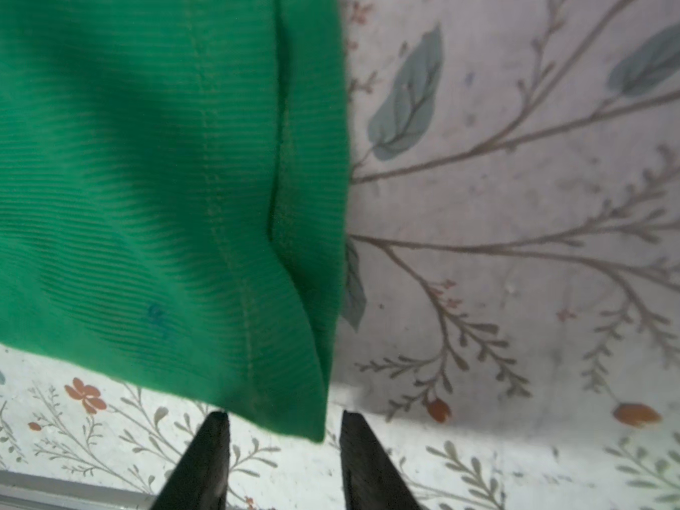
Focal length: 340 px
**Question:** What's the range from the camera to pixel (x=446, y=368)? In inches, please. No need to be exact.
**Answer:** 4 in

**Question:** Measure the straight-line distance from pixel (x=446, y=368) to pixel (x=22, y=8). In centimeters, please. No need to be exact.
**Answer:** 13 cm

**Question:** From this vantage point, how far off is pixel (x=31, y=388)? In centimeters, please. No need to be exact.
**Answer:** 13 cm

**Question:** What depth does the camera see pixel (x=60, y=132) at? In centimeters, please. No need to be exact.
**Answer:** 6 cm

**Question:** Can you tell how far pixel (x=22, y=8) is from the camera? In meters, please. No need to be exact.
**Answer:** 0.06 m

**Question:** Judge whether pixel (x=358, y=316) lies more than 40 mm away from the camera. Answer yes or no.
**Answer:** yes

